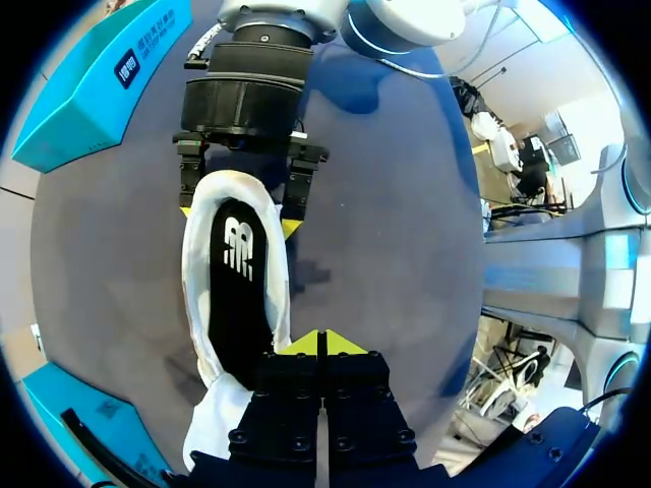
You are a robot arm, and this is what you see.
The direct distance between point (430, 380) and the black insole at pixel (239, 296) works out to 352 mm.
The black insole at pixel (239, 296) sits 196 mm from the camera.
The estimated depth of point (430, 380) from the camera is 300 mm.
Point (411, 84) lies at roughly 312 mm from the camera.
